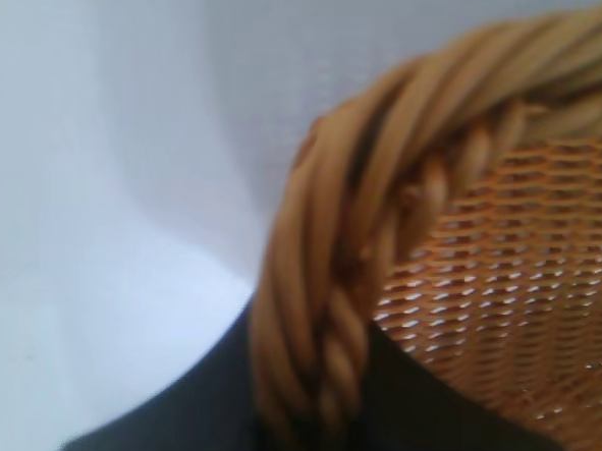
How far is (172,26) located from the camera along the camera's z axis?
0.161m

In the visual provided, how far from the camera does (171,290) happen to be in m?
0.209

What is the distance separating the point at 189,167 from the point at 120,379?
0.331ft

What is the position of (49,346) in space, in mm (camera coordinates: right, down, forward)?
(-97, 47, 207)

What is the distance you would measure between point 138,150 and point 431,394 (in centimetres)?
13.6

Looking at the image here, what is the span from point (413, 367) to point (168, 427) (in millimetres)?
39

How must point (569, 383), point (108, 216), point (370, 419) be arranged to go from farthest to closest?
point (569, 383) → point (108, 216) → point (370, 419)

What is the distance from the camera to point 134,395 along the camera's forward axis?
232mm

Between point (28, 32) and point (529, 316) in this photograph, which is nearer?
point (28, 32)

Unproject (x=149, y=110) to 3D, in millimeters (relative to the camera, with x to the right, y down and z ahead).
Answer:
(-49, -38, 172)

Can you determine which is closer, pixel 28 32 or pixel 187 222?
pixel 28 32

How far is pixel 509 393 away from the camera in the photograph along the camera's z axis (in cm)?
21.4

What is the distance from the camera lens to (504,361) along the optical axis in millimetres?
205

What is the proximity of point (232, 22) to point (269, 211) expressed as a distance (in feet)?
0.232

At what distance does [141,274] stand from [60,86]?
7.5cm

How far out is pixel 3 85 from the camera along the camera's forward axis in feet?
0.513

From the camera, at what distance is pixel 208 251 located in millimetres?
205

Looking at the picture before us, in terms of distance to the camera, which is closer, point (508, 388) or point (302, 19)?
point (302, 19)

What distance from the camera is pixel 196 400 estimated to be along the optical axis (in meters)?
0.072

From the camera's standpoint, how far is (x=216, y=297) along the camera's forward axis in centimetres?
21.8

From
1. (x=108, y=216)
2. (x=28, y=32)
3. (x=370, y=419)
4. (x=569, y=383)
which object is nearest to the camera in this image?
(x=370, y=419)

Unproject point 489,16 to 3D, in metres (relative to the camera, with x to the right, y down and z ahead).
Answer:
(0.067, -0.075, 0.187)

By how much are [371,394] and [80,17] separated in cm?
13.7
